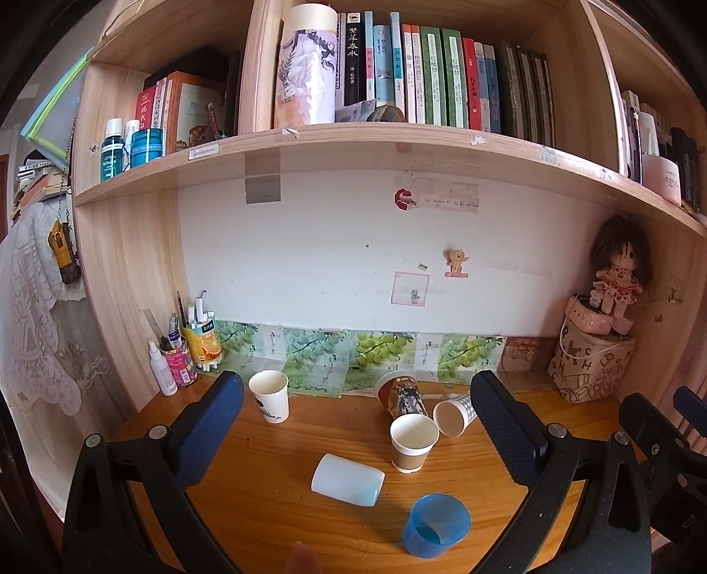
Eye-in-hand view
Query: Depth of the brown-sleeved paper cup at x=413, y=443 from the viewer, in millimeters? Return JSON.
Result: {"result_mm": 334}
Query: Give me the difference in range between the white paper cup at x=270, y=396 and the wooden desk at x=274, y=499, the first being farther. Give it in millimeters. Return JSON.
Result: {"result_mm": 119}
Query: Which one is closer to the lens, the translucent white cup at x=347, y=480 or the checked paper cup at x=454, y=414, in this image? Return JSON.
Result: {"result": "translucent white cup"}
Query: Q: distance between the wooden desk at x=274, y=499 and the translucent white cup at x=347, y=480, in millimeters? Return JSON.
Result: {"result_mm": 122}
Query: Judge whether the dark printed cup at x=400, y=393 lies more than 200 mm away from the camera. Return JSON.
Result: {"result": true}
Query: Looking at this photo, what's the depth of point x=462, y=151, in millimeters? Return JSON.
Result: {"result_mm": 205}
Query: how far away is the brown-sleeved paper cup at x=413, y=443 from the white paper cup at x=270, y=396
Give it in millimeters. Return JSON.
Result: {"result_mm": 246}
